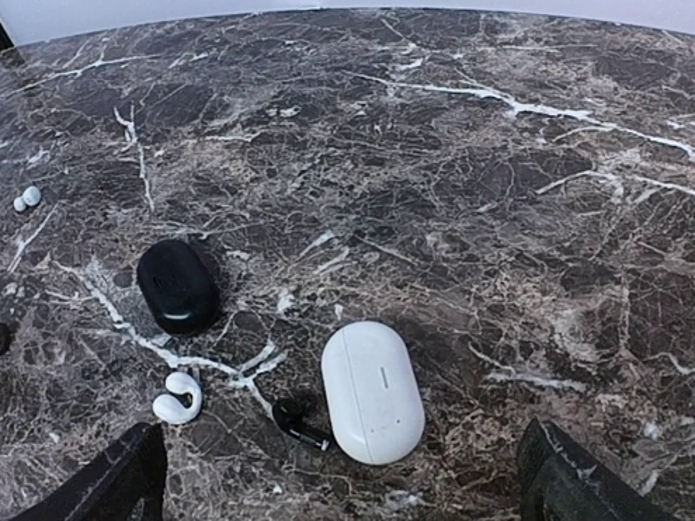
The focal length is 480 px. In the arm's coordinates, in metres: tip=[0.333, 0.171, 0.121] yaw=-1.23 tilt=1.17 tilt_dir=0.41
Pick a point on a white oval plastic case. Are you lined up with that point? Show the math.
White oval plastic case: at (376, 413)
Where the gripper would land if lowered straight down: (388, 506)
Gap right in the image ≈ -0.001 m
Gap up in the image ≈ 0.037 m
Image right, in the arm's axes = (cos(yaw), sin(yaw)) = (cos(-1.23), sin(-1.23)) = (0.334, -0.942)
Image up, in the arm's axes = (-sin(yaw), cos(yaw)) = (0.942, 0.334)
Move = gap right * image right + gap up * image up = -0.001 * (0.334, -0.942) + 0.037 * (0.942, 0.334) = (0.035, 0.013) m
Target = tip + move = (0.333, 0.171) + (0.035, 0.013) = (0.368, 0.184) m
Distance to move = sqrt(0.035^2 + 0.013^2) = 0.037 m
Lined up (within 0.02 m)? 0.037 >= 0.02, so no
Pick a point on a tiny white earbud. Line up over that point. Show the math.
Tiny white earbud: at (31, 195)
Where the gripper would land if lowered straight down: (388, 506)
Gap right in the image ≈ -0.285 m
Gap up in the image ≈ 0.220 m
Image right, in the arm's axes = (cos(yaw), sin(yaw)) = (cos(-1.23), sin(-1.23)) = (0.334, -0.942)
Image up, in the arm's axes = (-sin(yaw), cos(yaw)) = (0.942, 0.334)
Move = gap right * image right + gap up * image up = -0.285 * (0.334, -0.942) + 0.220 * (0.942, 0.334) = (0.112, 0.342) m
Target = tip + move = (0.333, 0.171) + (0.112, 0.342) = (0.445, 0.513) m
Distance to move = sqrt(0.112^2 + 0.342^2) = 0.360 m
Lined up before the move (within 0.02 m)? 0.360 >= 0.02, so no
